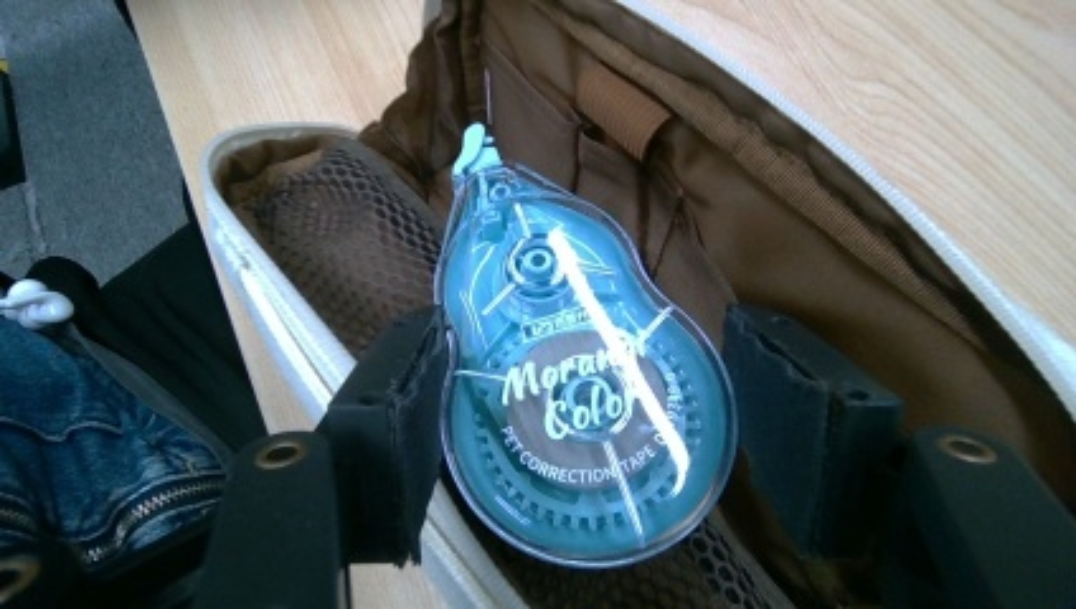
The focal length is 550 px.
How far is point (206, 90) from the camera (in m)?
0.265
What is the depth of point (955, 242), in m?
0.204
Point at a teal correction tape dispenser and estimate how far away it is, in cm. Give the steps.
Pixel: (587, 425)
Edges: (580, 200), (594, 567)
Size in pixels = √((594 - 580)² + (567 - 200)²) = 367 px
Physical size ≈ 5.7 cm
Depth = focal length · physical size / size in pixels = 550 · 5.7 / 367 = 8.5 cm
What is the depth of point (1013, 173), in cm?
20.9
